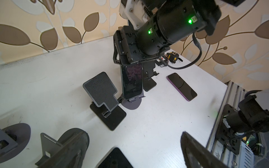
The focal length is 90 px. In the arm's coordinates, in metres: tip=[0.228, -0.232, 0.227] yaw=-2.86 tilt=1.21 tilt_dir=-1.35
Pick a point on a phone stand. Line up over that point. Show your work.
Phone stand: at (134, 100)
Where the gripper would land: (120, 161)
Error right in the image: about 0.031 m
Error up in the image: about 0.148 m
Image right, in the arm's axes = (cos(yaw), sin(yaw)) = (cos(-2.86), sin(-2.86)) = (-0.961, -0.278)
Image up, in the arm's axes = (-sin(yaw), cos(yaw)) = (0.278, -0.961)
Move = error right * image right + error up * image up = 0.031 * (-0.961, -0.278) + 0.148 * (0.278, -0.961) = (0.011, -0.151) m
New position = tip + move = (0.228, -0.232) + (0.011, -0.151) = (0.239, -0.383) m
Distance to move = sqrt(0.011^2 + (-0.151)^2) = 0.151 m
Lined up before the move (within 0.02 m)? 0.151 >= 0.02, so no
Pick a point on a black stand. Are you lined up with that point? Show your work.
Black stand: at (102, 90)
Where the gripper would land: (120, 161)
Error right in the image: about -0.067 m
Error up in the image: about 0.131 m
Image right, in the arm's axes = (cos(yaw), sin(yaw)) = (cos(-2.86), sin(-2.86)) = (-0.961, -0.278)
Image up, in the arm's axes = (-sin(yaw), cos(yaw)) = (0.278, -0.961)
Move = error right * image right + error up * image up = -0.067 * (-0.961, -0.278) + 0.131 * (0.278, -0.961) = (0.101, -0.107) m
New position = tip + move = (0.228, -0.232) + (0.101, -0.107) = (0.329, -0.339) m
Distance to move = sqrt(0.101^2 + (-0.107)^2) = 0.147 m
Lined up (within 0.02 m)? 0.147 >= 0.02, so no
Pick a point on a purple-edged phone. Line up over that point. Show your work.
Purple-edged phone: at (181, 87)
Where the gripper would land: (120, 161)
Error right in the image: about 0.267 m
Error up in the image: about 0.262 m
Image right, in the arm's axes = (cos(yaw), sin(yaw)) = (cos(-2.86), sin(-2.86)) = (-0.961, -0.278)
Image up, in the arm's axes = (-sin(yaw), cos(yaw)) = (0.278, -0.961)
Move = error right * image right + error up * image up = 0.267 * (-0.961, -0.278) + 0.262 * (0.278, -0.961) = (-0.184, -0.326) m
New position = tip + move = (0.228, -0.232) + (-0.184, -0.326) = (0.044, -0.558) m
Distance to move = sqrt((-0.184)^2 + (-0.326)^2) = 0.374 m
Lined up before the move (within 0.02 m)? 0.374 >= 0.02, so no
